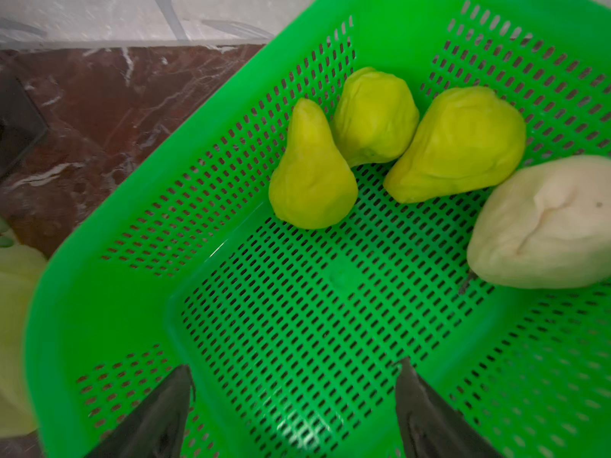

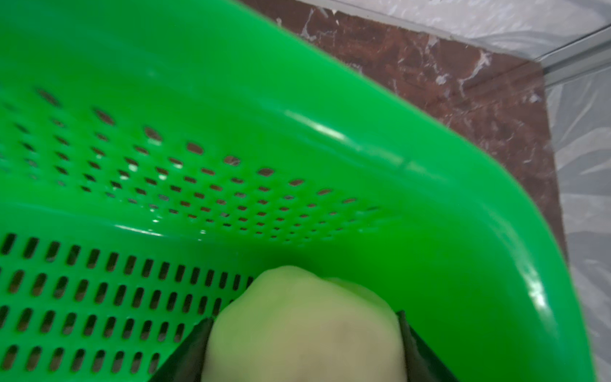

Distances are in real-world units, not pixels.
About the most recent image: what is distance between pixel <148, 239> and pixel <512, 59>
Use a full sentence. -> Measured in 3D, the distance from pixel <148, 239> to pixel <512, 59> is 35.8 cm.
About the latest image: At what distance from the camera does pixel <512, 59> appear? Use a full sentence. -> The distance from the camera to pixel <512, 59> is 26.2 cm.
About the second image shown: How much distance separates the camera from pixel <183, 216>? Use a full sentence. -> Along the camera's viewing axis, pixel <183, 216> is 9.4 cm out.
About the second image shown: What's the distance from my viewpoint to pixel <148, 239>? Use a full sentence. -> Pixel <148, 239> is at a depth of 10.4 cm.
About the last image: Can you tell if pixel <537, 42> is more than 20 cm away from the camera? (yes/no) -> Yes.
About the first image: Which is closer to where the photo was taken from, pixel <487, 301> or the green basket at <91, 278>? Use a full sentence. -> Weighing pixel <487, 301> against the green basket at <91, 278> for camera distance, the nearer is the green basket at <91, 278>.
